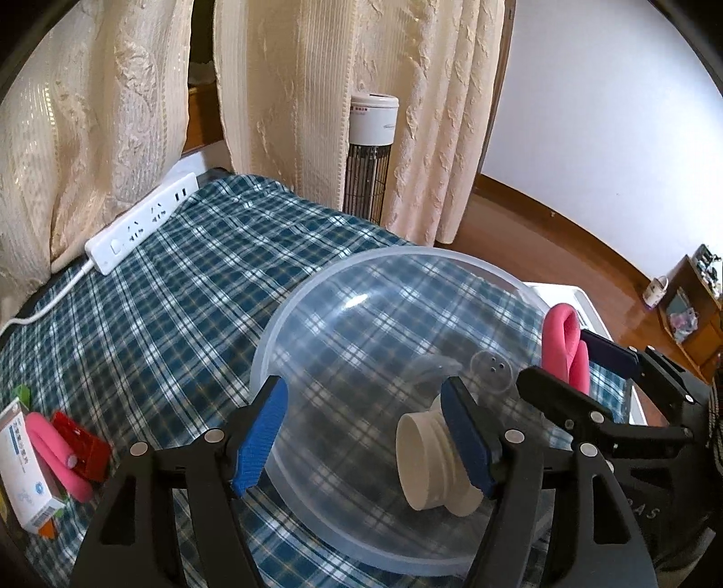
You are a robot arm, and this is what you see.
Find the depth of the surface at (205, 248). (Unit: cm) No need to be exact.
26 cm
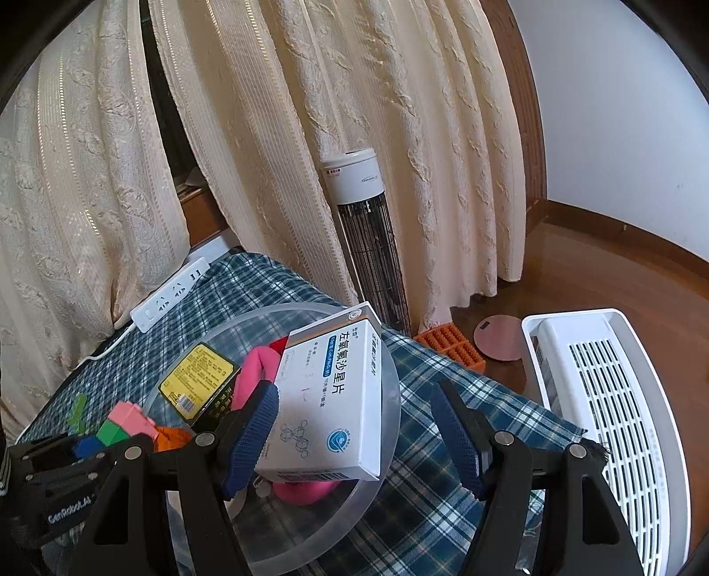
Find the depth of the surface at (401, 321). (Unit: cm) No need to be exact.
79 cm
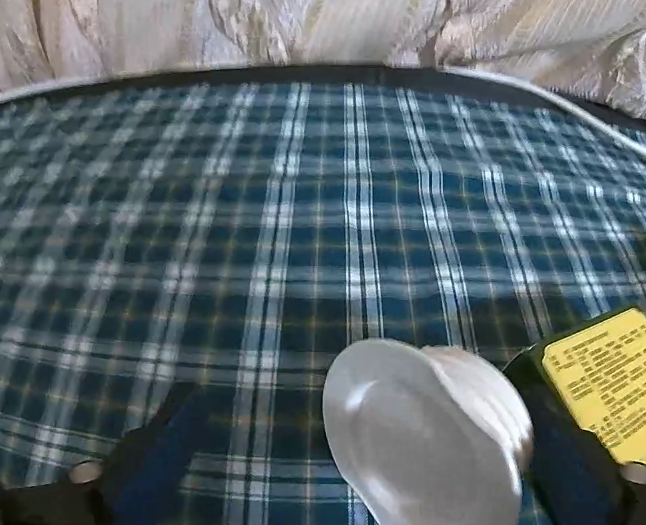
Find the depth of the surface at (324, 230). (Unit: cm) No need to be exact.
19 cm
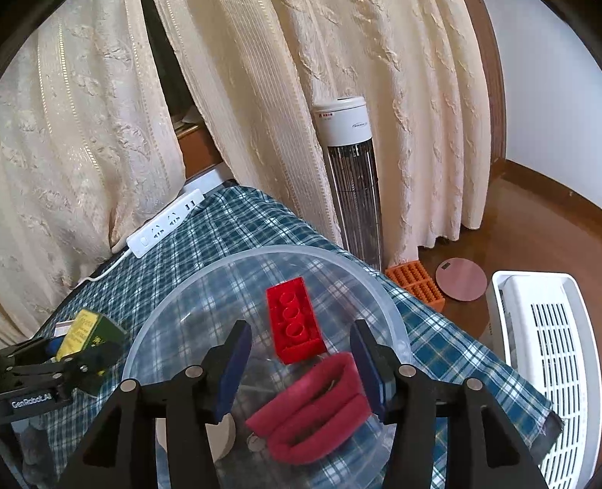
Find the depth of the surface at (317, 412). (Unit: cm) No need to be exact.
11 cm
